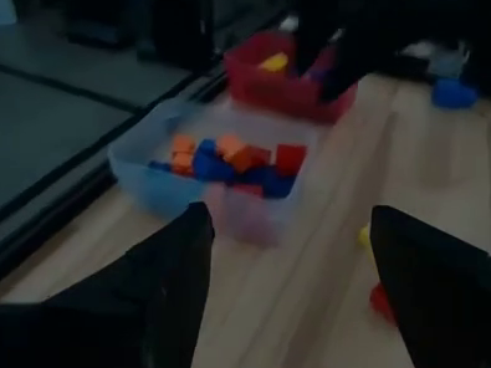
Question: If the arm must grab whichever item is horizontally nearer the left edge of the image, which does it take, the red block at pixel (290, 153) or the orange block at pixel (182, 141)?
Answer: The orange block.

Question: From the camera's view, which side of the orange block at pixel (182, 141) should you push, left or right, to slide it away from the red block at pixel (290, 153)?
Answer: Right.

